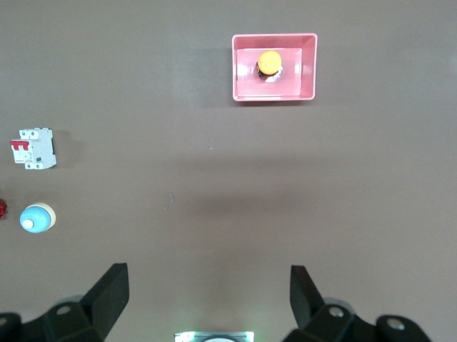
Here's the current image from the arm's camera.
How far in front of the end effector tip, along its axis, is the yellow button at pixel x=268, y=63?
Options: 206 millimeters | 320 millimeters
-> 320 millimeters
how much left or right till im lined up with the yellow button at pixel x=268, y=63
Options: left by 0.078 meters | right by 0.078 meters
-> right by 0.078 meters
